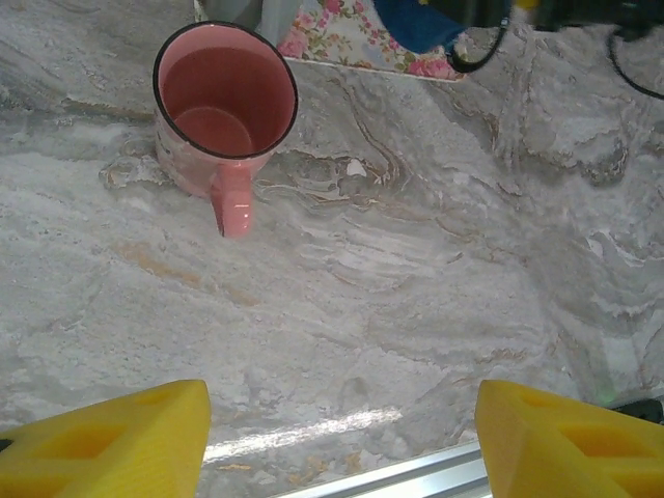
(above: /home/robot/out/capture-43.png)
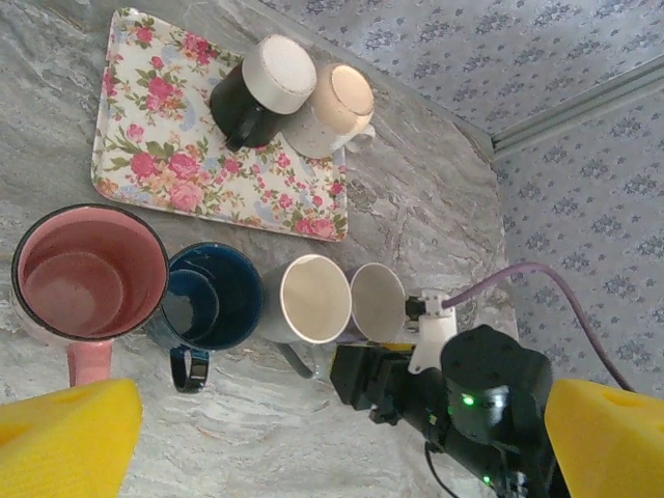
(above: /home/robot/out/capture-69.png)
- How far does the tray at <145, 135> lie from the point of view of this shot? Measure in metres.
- 0.41 m.
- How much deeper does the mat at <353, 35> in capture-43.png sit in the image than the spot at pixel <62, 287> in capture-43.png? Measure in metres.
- 0.12 m.
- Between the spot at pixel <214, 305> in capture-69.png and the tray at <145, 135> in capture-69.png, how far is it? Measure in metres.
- 0.18 m.
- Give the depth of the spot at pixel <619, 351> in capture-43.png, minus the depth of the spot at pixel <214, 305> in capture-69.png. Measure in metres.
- 0.13 m.
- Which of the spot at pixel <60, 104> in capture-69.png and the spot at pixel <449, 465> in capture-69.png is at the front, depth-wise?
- The spot at pixel <60, 104> in capture-69.png.
